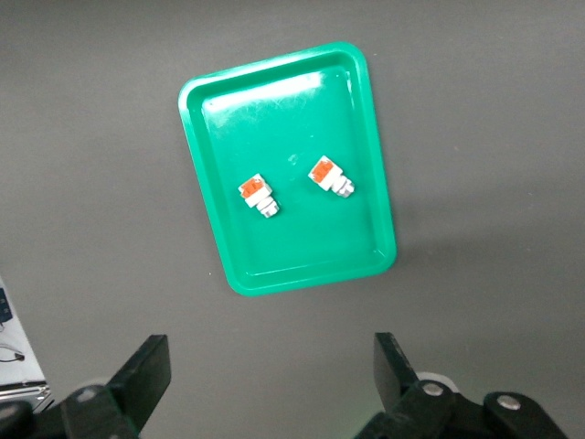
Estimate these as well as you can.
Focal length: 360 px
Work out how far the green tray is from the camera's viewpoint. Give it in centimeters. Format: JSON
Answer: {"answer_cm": 51.6}
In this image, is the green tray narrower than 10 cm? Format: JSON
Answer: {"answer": false}
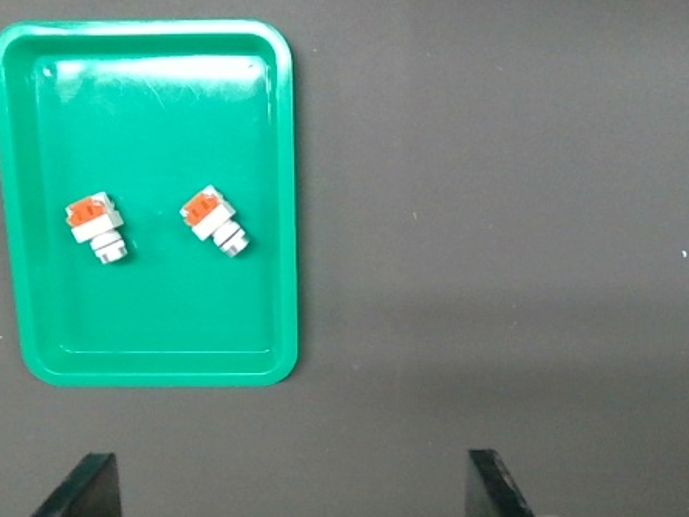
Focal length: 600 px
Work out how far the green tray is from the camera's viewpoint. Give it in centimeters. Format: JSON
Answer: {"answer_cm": 55.1}
